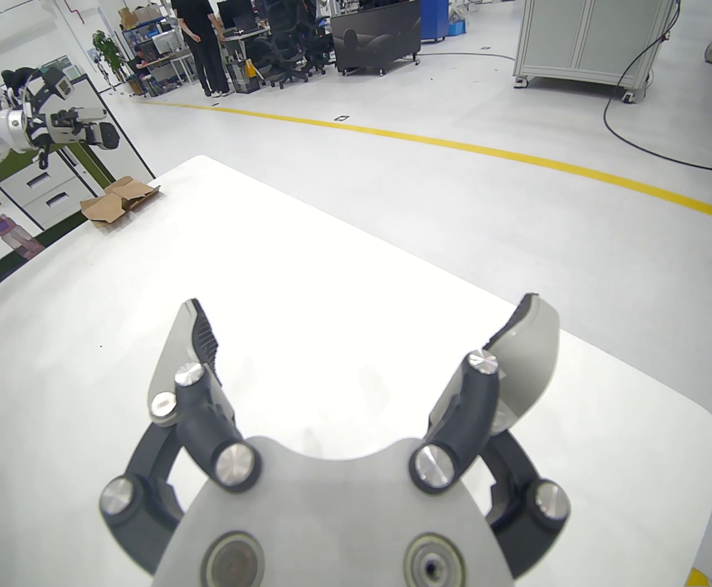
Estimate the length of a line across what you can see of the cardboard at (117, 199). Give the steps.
Actual span ~ 14.0 cm
Edge pixels: (86, 217), (144, 184)
Span in the image = sqrt((144 - 86)**2 + (217 - 184)**2) = 67 px
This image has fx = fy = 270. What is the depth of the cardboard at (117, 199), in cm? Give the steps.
Depth = focal length * actual span / span in the image = 270 * 14.0 / 67 = 56.4 cm
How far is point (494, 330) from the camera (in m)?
0.250
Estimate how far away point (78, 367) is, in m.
0.328
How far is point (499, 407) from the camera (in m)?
0.078
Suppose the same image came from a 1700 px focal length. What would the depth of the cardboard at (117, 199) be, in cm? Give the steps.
Depth = focal length * actual span / span in the image = 1700 * 14.0 / 67 = 355.2 cm
